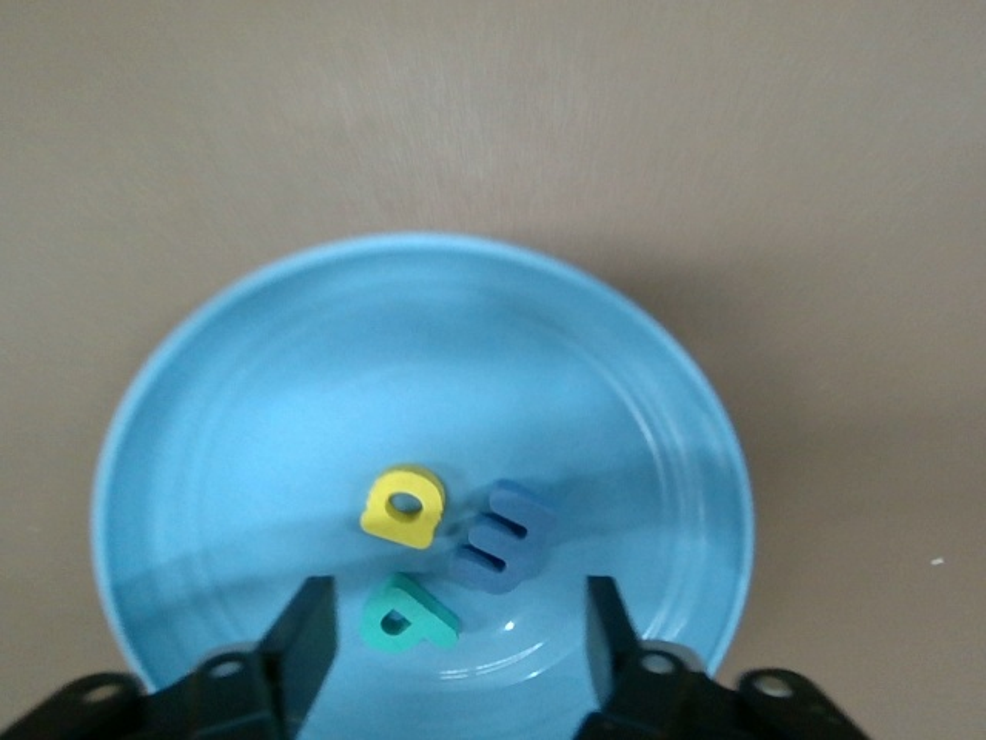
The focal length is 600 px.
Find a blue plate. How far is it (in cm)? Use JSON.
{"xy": [233, 401], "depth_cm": 18.1}
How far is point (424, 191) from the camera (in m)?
0.181
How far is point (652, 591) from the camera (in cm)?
20.2
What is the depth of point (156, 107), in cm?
17.3
